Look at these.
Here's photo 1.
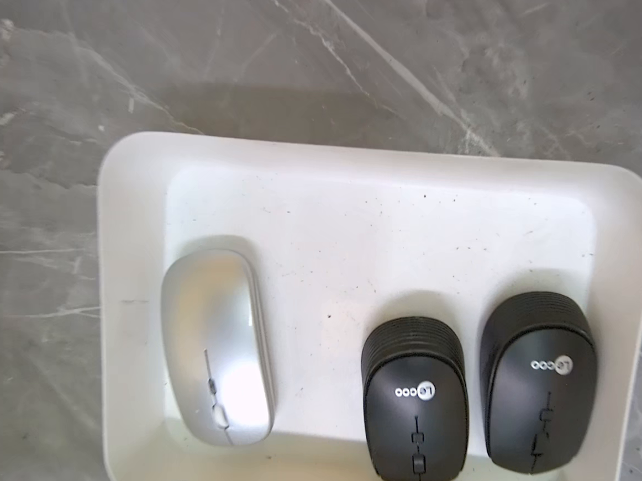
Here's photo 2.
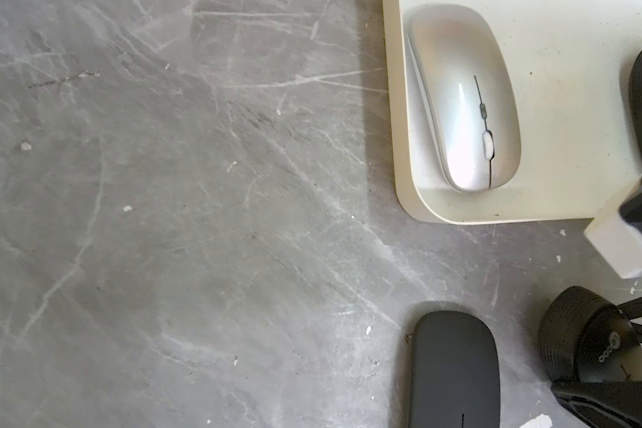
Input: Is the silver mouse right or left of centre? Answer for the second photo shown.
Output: Right
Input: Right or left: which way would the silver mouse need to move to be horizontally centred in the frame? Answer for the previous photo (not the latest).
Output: Right
